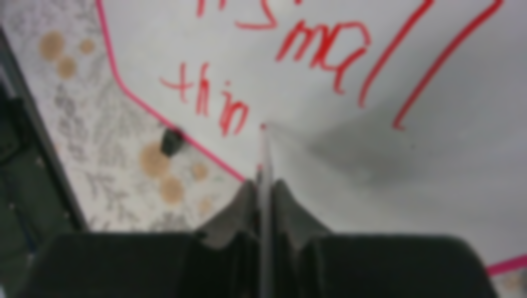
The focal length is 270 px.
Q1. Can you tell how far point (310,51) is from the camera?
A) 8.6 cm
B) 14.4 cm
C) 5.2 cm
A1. B

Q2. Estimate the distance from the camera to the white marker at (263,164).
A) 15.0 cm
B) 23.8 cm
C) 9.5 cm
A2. A

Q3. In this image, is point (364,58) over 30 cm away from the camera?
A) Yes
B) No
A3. B

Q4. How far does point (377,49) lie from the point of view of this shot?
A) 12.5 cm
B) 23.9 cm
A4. A

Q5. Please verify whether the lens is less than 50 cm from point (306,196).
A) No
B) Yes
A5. B

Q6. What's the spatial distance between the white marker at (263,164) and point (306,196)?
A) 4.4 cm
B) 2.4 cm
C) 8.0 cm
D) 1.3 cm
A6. C

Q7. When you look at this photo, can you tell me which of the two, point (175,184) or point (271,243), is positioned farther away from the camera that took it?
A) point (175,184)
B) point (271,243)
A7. A

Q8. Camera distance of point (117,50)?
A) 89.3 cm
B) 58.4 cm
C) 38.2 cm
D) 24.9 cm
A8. D

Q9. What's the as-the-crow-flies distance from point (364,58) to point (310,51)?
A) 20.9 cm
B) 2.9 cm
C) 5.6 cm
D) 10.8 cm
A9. B

